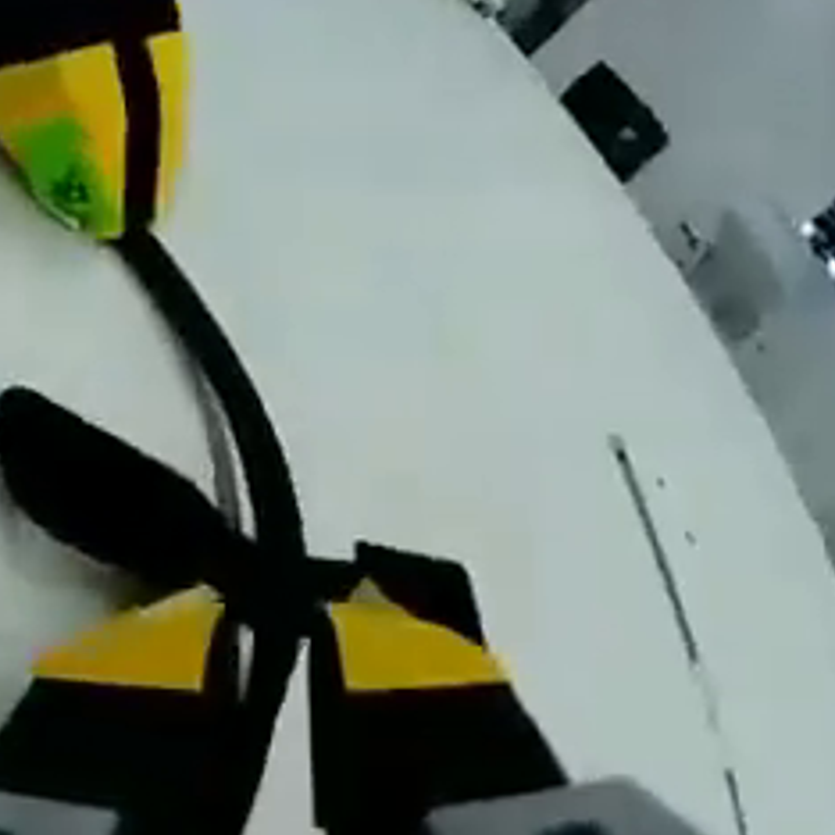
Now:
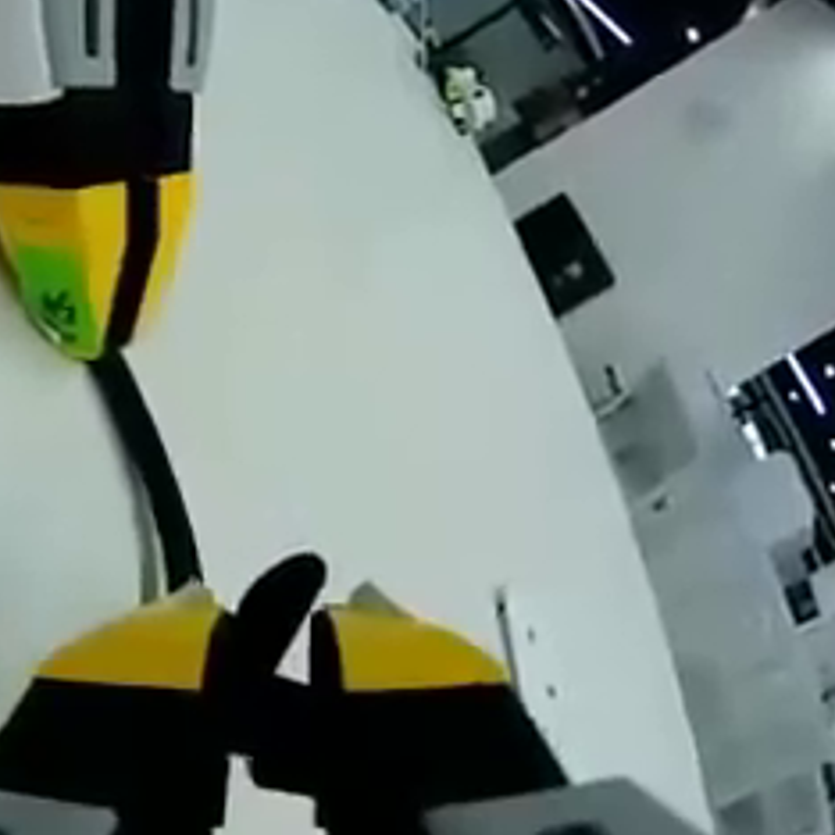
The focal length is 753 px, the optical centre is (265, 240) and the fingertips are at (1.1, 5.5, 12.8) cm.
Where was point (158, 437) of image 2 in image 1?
[209, 315]
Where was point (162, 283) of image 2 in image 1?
[176, 151]
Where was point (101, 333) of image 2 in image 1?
[119, 209]
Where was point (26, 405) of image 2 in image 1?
[50, 290]
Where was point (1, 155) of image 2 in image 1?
out of view
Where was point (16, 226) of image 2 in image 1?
[9, 120]
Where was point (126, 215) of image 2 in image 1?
[120, 82]
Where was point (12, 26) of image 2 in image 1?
out of view
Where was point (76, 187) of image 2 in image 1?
[54, 54]
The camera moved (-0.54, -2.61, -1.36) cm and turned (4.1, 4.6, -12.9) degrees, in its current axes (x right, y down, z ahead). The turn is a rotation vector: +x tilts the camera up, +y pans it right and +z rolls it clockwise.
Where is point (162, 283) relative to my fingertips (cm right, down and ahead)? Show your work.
Match in image 1: (176, 151)
Lens distortion: small
With the camera's turn undone = (176, 151) rotated by (-4.1, -4.6, 12.9) degrees = (132, 180)
Disparity in y = 180 - 283 = -103 px
Pixels from centre = 180 - 240 = -60 px
Depth = (focal length · move down - pixels from centre · move ahead) / disparity = (753 · (-2.61) - (-60) · (-1.36)) / (-103) = (-1965.33 - 81.6) / (-103) = -2046.93 / (-103) = 19.9 cm
Right of the camera = (x - centre x) · depth / focal length = (162 - 265) · 19.9 / 753 = -2.7 cm
Down from the camera = (y - centre y) · depth / focal length = (283 - 240) · 19.9 / 753 = 1.1 cm
From the fingertips = (right, down, depth) - fingertips = (-2.7, 1.1, 19.9) - (1.1, 5.5, 12.8) = (-3.8, -4.4, 7.1) cm
Between the fingers? no
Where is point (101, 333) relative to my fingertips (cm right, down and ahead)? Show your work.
Match in image 1: (119, 209)
Lens distortion: small
With the camera's turn undone = (119, 209) rotated by (-4.1, -4.6, 12.9) degrees = (61, 223)
Disparity in y = 223 - 333 = -110 px
Pixels from centre = 223 - 240 = -17 px
Depth = (focal length · move down - pixels from centre · move ahead) / disparity = (753 · (-2.61) - (-17) · (-1.36)) / (-110) = (-1965.33 - 23.12) / (-110) = -1988.45 / (-110) = 18.1 cm
Right of the camera = (x - centre x) · depth / focal length = (101 - 265) · 18.1 / 753 = -3.9 cm
Down from the camera = (y - centre y) · depth / focal length = (333 - 240) · 18.1 / 753 = 2.2 cm
From the fingertips = (right, down, depth) - fingertips = (-3.9, 2.2, 18.1) - (1.1, 5.5, 12.8) = (-5.0, -3.3, 5.3) cm
Between the fingers? no
